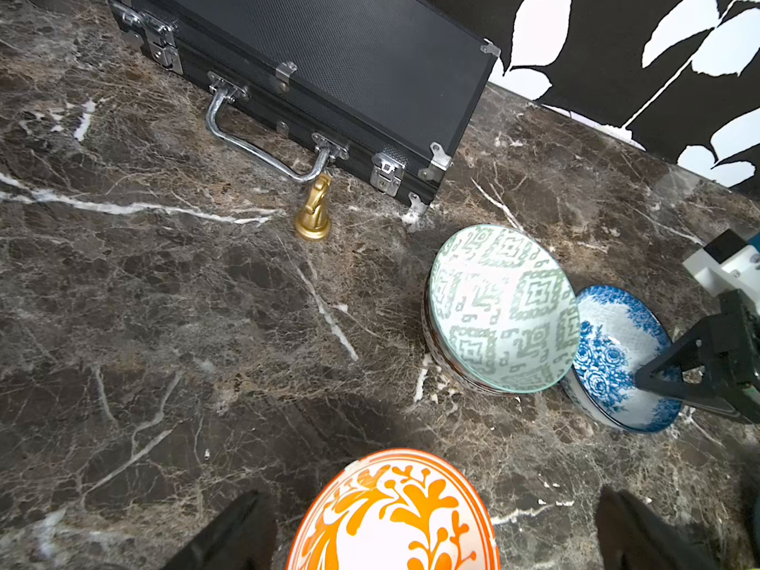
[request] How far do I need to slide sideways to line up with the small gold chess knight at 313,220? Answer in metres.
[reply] From here, 0.095 m to the left.
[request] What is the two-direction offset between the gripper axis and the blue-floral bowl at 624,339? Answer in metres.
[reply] In the gripper's frame, pointing the fingers straight at the blue-floral bowl at 624,339 calls for a shift of 0.174 m to the right and 0.100 m down.
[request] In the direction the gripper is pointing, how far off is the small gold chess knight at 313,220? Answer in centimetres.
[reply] Roughly 22.5 cm.
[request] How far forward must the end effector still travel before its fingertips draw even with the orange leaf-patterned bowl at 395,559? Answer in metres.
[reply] The orange leaf-patterned bowl at 395,559: 0.074 m.
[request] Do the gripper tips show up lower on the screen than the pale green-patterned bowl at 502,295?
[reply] Yep.
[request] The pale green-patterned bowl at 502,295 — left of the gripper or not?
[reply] nope
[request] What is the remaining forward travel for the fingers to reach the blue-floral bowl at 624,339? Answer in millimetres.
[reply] About 226 mm, forward only.
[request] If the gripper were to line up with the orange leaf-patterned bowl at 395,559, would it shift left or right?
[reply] Left, that's it.
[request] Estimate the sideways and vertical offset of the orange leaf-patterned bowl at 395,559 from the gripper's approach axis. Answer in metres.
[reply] It's 0.024 m to the left and 0.150 m down.
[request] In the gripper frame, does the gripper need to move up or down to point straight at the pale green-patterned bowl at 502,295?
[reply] In the gripper's frame, pointing straight at the pale green-patterned bowl at 502,295 requires the gripper to move down.
